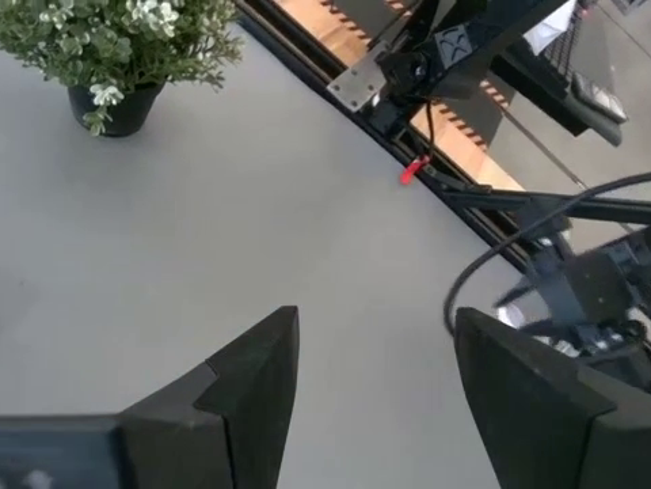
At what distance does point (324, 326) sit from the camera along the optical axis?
0.434 meters

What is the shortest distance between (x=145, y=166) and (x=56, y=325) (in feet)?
0.544

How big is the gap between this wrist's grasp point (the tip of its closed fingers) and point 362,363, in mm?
340

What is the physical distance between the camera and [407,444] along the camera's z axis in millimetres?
415

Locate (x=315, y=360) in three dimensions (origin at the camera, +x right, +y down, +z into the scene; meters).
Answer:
(-0.009, 0.109, 0.413)

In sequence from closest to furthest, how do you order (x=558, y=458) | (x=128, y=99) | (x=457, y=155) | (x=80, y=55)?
(x=558, y=458) → (x=80, y=55) → (x=128, y=99) → (x=457, y=155)

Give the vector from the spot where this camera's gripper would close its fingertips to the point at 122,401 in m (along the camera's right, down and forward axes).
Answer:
(-0.164, 0.096, 0.219)

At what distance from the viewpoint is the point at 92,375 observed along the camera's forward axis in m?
0.328

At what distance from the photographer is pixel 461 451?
0.439 metres

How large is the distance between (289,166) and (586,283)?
321 mm

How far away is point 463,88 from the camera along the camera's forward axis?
1.627ft

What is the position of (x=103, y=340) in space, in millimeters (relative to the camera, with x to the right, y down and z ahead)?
(-171, 74, 342)

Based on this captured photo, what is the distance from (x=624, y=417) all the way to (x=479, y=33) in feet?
1.546

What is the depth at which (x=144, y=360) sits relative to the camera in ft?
1.141

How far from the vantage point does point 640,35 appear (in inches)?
185.98

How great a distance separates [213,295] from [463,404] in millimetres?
287

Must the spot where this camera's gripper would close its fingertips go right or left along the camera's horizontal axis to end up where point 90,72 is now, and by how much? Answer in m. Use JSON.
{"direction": "left", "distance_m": 0.174}

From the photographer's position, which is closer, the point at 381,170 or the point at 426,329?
the point at 426,329

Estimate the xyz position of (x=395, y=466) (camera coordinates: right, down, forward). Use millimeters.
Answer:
(65, 205, 401)

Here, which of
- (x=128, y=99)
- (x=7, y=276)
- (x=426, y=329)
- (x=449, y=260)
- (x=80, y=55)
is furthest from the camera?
(x=449, y=260)

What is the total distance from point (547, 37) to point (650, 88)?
14.693ft

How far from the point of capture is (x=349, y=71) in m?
0.610

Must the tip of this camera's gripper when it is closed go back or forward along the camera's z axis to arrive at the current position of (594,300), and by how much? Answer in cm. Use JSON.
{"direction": "forward", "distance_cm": 22.0}

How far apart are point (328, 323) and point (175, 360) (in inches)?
5.83

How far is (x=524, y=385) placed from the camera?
72mm

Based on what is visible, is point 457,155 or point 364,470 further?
point 457,155
